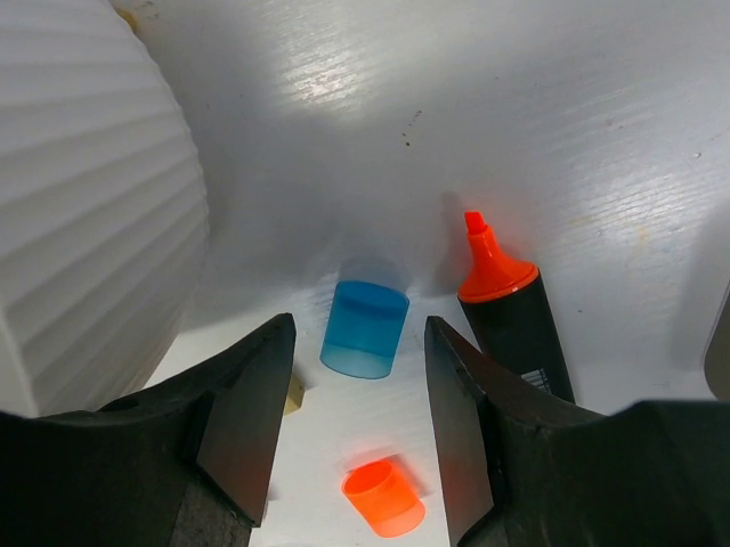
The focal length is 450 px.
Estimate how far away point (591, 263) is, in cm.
15.2
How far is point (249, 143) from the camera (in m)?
0.14
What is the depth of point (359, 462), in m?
0.20
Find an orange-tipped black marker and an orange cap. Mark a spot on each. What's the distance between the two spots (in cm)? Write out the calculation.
Orange-tipped black marker: pixel (503, 296), depth: about 14.1 cm
Orange cap: pixel (379, 490), depth: about 19.1 cm
Difference in the image plane: about 9.5 cm
Depth difference = 19.1 - 14.1 = 5.0 cm
Straight-line distance = sqrt(difference in the image plane^2 + depth difference^2) = sqrt(9.5^2 + 5.0^2) = 10.7 cm
